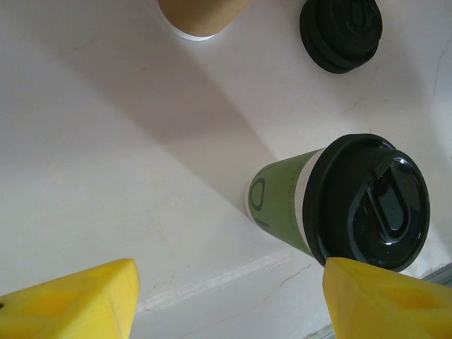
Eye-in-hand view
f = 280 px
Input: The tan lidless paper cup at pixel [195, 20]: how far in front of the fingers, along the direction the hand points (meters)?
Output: 0.164 meters
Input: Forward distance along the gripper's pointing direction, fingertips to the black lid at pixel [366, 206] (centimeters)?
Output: 5.1 centimeters
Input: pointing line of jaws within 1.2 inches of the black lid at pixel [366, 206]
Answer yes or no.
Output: No
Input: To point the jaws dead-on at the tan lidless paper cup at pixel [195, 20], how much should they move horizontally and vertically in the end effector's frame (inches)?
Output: Left by 1.0 inches and up by 3.2 inches
